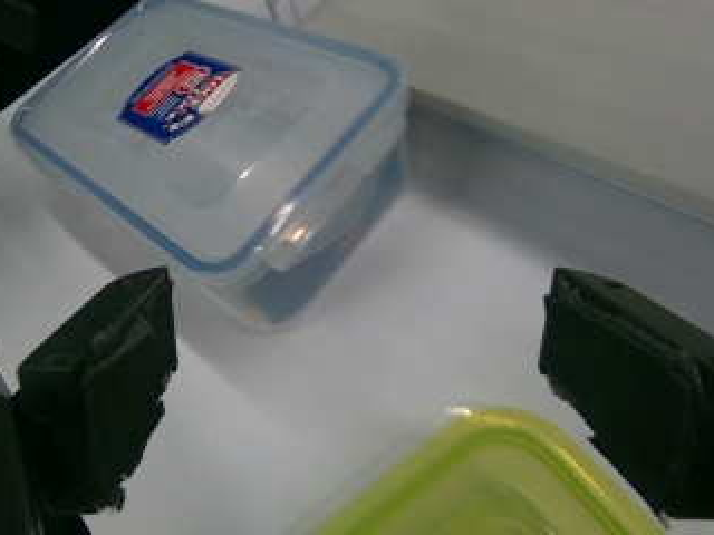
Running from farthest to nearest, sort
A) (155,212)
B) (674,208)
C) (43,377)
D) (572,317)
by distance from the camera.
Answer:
(674,208) > (155,212) > (572,317) > (43,377)

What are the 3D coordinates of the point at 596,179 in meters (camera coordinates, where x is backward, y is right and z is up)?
(-0.232, 0.109, 0.041)

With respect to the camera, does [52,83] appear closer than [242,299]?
No

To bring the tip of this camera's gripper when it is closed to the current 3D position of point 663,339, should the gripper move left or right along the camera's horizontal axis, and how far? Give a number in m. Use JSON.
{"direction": "right", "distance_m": 0.045}

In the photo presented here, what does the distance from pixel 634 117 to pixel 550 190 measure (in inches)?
1.93

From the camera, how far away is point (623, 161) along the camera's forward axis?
0.728 feet

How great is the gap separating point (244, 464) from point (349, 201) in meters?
0.12

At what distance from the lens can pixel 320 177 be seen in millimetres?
179

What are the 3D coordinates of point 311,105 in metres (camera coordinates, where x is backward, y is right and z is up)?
(-0.197, -0.019, 0.066)

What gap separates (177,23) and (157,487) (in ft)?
0.76

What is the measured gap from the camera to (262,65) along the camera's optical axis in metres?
0.21

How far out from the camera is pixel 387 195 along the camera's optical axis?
245 millimetres

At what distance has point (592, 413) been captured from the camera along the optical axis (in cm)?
8.6

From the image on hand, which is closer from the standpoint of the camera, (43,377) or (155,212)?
(43,377)

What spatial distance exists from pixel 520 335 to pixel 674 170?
96 mm

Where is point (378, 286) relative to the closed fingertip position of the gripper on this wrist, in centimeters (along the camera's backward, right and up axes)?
(-11.6, 1.0, -0.2)

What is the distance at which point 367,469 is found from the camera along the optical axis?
0.624 ft

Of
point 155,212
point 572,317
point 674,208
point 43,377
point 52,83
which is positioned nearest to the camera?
point 43,377

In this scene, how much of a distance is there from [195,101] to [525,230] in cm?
16.0

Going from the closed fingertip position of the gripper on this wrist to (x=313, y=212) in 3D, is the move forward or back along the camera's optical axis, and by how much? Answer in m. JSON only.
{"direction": "forward", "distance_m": 0.069}

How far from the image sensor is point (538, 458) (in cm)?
18.0

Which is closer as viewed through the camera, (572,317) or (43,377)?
(43,377)

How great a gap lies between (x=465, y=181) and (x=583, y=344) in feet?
0.56

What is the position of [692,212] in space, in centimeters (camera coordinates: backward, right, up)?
(-21.1, 13.8, 2.3)

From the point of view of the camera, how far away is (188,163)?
0.20 meters

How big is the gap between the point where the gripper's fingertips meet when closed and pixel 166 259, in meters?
0.10

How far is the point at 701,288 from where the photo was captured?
199mm
